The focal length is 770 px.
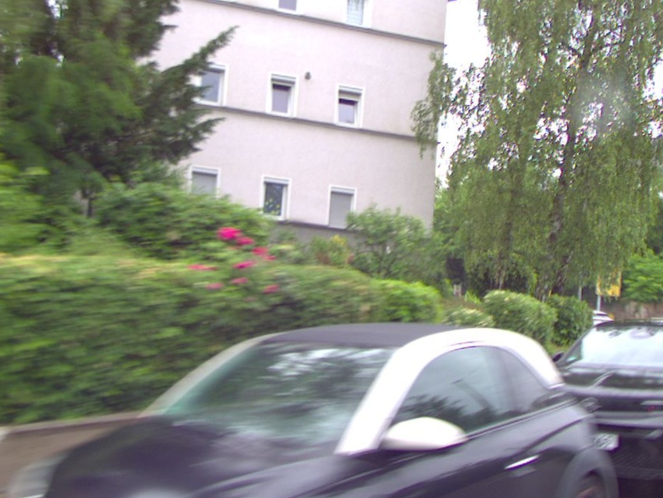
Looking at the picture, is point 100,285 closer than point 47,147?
Yes

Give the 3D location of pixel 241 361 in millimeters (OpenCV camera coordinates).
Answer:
(-530, 631, 4434)

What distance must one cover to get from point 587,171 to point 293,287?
13941 mm

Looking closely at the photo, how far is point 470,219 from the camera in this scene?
19.8 metres

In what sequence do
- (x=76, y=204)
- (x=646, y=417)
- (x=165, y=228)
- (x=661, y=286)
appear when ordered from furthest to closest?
(x=661, y=286) → (x=76, y=204) → (x=165, y=228) → (x=646, y=417)

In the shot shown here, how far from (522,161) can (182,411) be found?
1892 centimetres

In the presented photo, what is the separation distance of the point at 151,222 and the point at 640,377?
6.21 metres

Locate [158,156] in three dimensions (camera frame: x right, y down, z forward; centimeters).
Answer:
(-393, -199, 1740)

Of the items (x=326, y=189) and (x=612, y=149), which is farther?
(x=326, y=189)

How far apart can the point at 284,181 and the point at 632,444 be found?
16.9 m

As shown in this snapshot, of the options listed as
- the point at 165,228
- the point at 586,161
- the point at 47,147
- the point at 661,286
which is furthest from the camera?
the point at 661,286

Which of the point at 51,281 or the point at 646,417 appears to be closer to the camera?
the point at 51,281

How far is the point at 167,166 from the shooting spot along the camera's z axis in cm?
1756

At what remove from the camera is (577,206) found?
1878 centimetres

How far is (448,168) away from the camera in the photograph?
1889 cm

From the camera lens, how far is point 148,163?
51.9 feet

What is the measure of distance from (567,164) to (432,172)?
5.26 meters

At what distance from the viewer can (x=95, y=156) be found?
1577cm

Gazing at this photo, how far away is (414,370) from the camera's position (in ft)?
11.8

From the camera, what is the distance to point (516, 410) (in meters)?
4.35

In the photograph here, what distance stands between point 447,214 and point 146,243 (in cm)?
1055

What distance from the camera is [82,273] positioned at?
20.1ft

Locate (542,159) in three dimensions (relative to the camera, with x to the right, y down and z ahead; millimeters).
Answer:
(4819, -1928, 18440)
